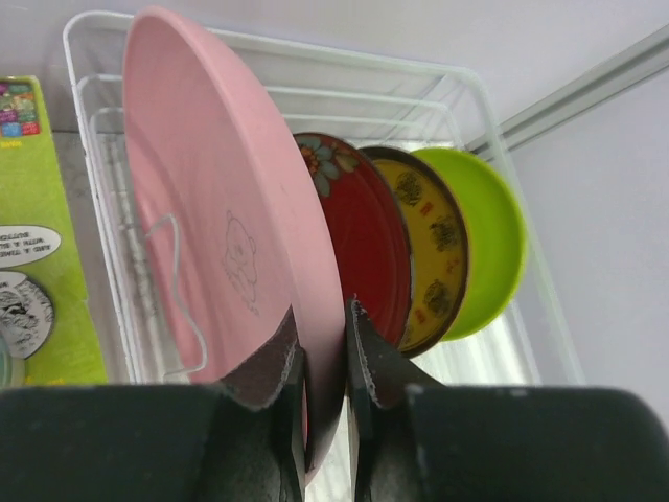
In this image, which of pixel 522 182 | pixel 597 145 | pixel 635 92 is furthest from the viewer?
pixel 522 182

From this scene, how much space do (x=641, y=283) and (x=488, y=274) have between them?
0.233 m

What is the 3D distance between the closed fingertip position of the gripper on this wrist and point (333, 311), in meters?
0.043

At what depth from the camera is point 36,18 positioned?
0.190 metres

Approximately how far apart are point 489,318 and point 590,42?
0.850ft

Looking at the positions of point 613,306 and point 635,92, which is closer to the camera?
point 635,92

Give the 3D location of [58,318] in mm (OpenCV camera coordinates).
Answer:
(-129, 31, 189)

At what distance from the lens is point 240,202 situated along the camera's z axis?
167 millimetres

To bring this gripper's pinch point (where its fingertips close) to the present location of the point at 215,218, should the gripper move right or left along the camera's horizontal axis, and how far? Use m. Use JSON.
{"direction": "left", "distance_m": 0.054}

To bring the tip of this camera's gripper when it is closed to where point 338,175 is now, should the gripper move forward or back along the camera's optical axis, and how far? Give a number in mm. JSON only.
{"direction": "forward", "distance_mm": 76}

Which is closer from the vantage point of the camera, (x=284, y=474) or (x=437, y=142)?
(x=284, y=474)

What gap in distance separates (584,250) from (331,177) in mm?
358

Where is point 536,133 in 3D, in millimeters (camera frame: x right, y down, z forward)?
(235, -137, 467)

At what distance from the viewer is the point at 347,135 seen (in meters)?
0.400

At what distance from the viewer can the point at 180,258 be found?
0.801 feet

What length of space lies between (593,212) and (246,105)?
1.477ft

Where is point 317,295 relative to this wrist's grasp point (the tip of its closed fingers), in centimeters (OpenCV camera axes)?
(-0.2, -1.0, -4.7)

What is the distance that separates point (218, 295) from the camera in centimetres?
21.9

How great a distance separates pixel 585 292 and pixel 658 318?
69mm

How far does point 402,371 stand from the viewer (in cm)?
8.3

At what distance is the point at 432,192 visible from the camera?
260 mm

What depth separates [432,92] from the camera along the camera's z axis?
0.366m

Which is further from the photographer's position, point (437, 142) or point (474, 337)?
point (437, 142)

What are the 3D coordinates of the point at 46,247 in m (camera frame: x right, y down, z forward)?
(-0.137, -0.002, 0.193)

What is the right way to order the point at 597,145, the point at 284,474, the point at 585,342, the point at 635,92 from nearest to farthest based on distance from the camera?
the point at 284,474, the point at 635,92, the point at 597,145, the point at 585,342

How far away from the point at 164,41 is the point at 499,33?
0.835 feet

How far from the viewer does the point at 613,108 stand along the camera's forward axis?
0.407m
